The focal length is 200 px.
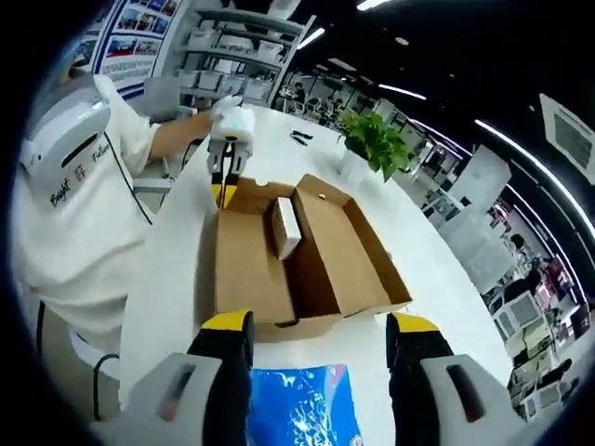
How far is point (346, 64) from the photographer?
3915mm

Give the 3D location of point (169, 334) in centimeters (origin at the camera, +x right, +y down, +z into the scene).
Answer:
(-19.7, 14.8, 18.2)

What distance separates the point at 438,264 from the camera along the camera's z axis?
2.205ft

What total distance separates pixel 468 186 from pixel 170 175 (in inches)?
233.57

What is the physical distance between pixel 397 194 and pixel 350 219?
2.496 feet

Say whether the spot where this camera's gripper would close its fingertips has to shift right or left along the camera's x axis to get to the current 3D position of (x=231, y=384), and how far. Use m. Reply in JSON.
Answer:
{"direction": "left", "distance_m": 0.044}

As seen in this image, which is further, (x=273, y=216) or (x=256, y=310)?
(x=273, y=216)

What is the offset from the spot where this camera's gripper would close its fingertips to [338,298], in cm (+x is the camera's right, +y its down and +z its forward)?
(2.3, 4.2, 12.4)

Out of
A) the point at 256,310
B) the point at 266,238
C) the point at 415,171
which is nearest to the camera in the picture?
the point at 256,310

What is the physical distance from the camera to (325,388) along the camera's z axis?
12.5cm

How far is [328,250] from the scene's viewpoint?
12.72 inches

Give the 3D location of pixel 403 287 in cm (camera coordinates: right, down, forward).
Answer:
(16.8, 11.3, 32.6)

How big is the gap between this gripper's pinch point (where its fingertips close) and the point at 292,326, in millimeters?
109

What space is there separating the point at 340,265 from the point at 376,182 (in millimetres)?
882

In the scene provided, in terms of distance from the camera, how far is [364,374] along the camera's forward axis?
0.26m

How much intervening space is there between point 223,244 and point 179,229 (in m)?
0.10

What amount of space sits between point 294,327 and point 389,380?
22.9 centimetres

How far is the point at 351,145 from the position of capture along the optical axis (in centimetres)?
76.1

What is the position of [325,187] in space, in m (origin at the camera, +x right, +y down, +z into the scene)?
(0.028, -0.093, 0.450)

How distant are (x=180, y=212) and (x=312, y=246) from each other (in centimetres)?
28.8

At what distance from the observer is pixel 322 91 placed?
178.17 inches

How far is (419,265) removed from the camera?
0.60 meters

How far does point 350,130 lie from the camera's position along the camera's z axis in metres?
0.74

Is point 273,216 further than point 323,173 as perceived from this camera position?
No

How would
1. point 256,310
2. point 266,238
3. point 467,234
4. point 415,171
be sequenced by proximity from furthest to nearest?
point 415,171
point 467,234
point 266,238
point 256,310

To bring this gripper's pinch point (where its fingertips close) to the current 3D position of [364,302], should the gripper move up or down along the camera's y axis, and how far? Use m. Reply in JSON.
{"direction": "down", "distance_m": 0.063}

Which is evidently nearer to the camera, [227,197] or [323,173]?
[227,197]
